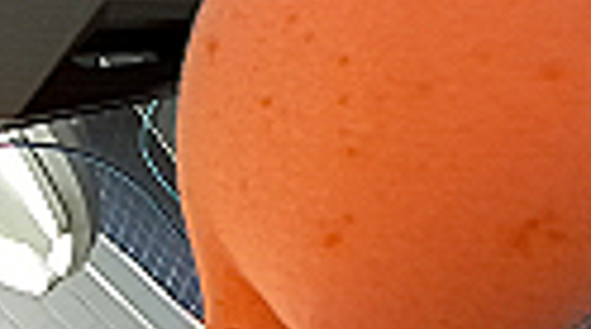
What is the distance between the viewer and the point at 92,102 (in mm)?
216

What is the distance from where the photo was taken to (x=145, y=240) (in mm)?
1041

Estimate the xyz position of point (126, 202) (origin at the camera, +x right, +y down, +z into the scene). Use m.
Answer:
(-0.428, 0.096, 1.030)

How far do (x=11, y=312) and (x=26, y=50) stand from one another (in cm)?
101.8

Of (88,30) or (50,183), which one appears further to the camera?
(50,183)

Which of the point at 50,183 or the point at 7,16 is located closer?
the point at 7,16

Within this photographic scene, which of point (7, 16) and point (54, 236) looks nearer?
point (7, 16)

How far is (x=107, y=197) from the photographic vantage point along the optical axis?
1062 millimetres

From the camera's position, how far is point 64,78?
20.1 cm

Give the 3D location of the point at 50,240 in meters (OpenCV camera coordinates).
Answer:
(-0.421, 0.131, 0.690)

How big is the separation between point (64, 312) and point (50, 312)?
3.1 centimetres

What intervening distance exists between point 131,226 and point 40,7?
3.131ft

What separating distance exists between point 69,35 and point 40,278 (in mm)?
630

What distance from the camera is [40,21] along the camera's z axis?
0.587 ft

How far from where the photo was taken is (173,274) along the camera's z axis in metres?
1.03

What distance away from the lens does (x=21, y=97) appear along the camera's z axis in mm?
172

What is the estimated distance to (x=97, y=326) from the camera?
0.97 meters
